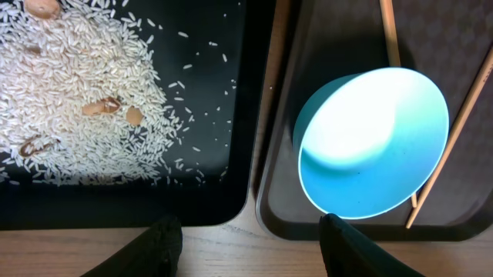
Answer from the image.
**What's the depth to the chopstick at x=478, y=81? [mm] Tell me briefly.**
Around 230mm.

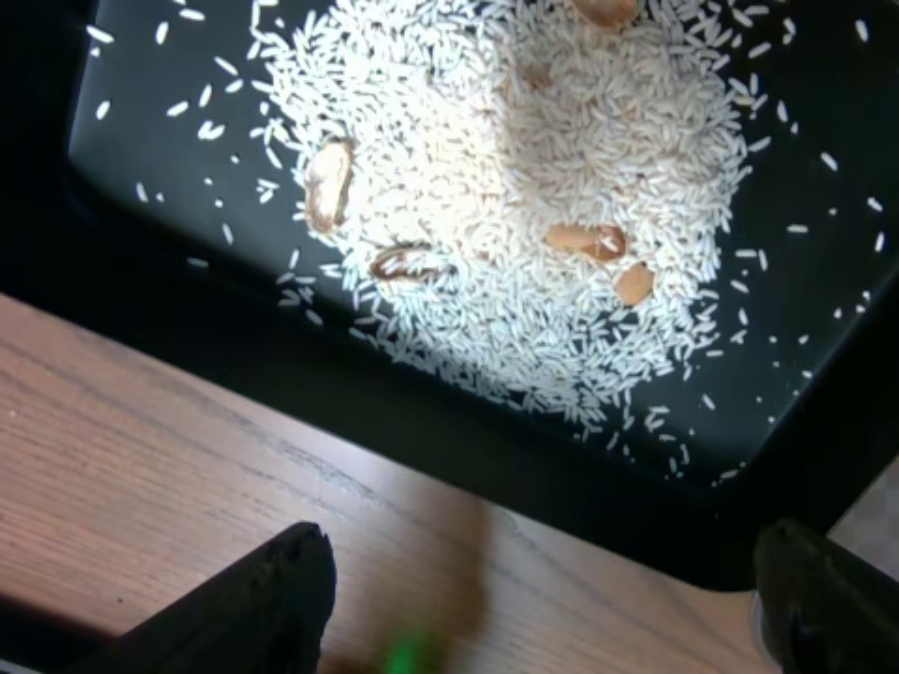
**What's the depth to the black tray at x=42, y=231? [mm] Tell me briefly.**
Around 178mm.

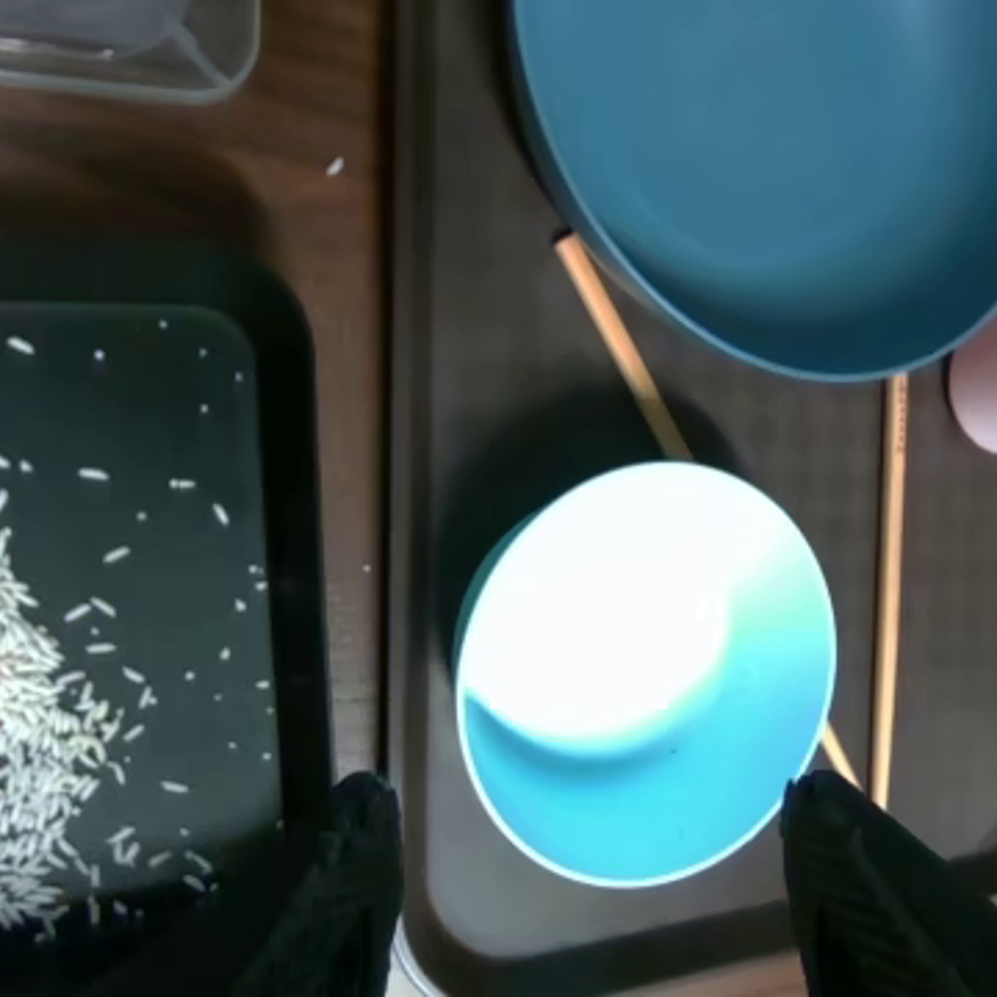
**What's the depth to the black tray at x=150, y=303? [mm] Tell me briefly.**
Around 238mm.

